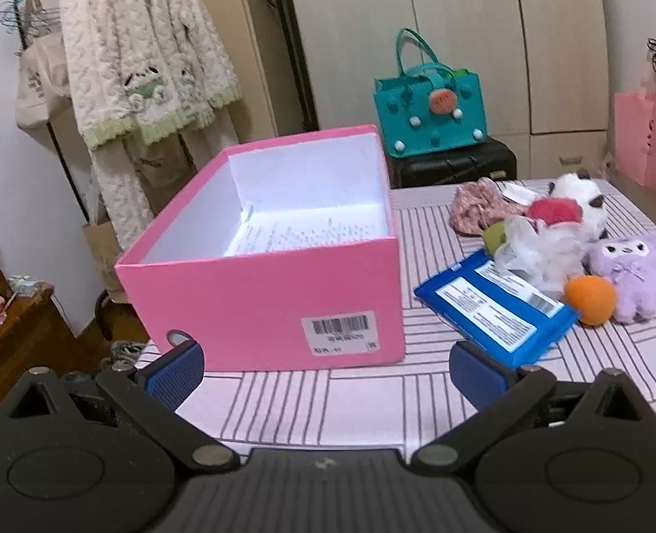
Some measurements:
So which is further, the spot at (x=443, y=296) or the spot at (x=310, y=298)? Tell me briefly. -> Probably the spot at (x=443, y=296).
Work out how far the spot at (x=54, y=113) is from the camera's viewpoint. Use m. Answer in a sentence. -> That's 0.967 meters.
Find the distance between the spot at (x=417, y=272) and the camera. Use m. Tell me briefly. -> 0.377 meters or so.
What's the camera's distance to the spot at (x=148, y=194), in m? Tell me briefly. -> Approximately 1.406 meters.
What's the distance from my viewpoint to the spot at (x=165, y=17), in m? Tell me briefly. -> 0.856 meters, roughly.
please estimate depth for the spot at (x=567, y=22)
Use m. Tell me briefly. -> 0.881 meters from the camera.
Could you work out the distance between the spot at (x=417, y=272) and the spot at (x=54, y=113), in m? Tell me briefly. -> Close to 1.275 meters.
